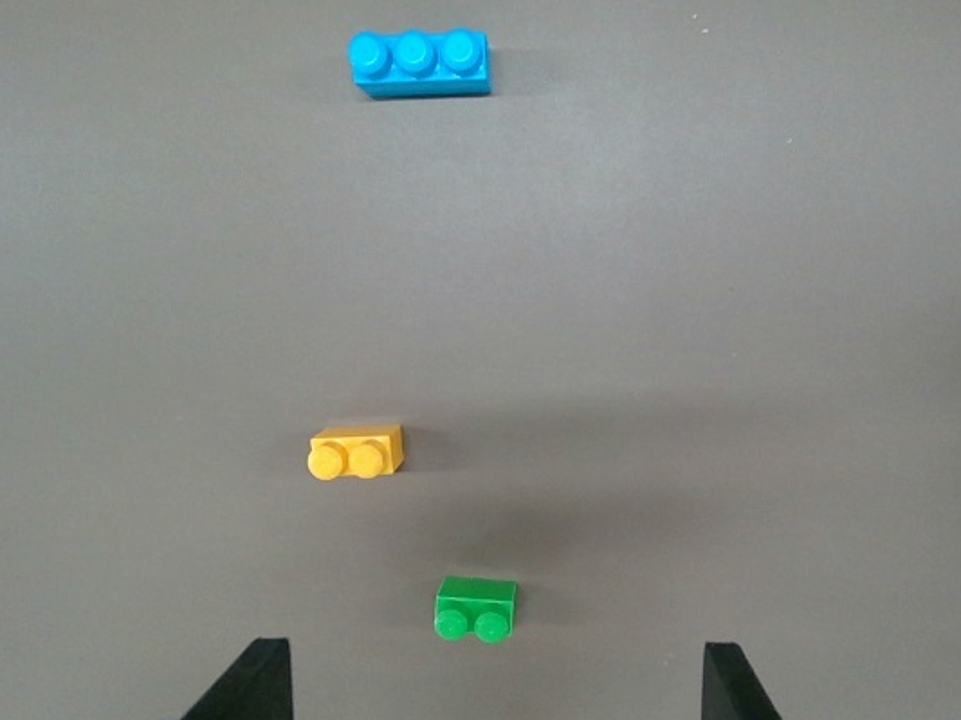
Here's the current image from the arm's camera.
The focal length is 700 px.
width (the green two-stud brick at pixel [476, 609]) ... 64 millimetres
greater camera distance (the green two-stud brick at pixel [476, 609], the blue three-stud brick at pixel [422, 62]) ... the green two-stud brick
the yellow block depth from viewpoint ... 522 millimetres
